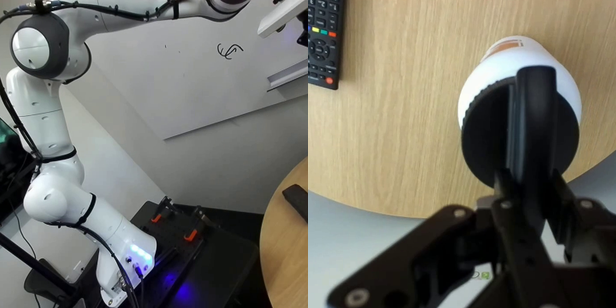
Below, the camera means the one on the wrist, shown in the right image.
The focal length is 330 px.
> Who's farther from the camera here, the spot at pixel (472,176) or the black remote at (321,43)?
The spot at pixel (472,176)
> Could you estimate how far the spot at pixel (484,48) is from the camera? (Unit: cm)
About 41.7 cm
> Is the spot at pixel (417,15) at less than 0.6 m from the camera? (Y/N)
Y
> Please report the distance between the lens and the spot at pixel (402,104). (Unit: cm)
About 46.2 cm
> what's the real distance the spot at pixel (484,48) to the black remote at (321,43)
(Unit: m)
About 0.205 m
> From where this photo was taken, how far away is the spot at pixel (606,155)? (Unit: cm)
About 45.6 cm
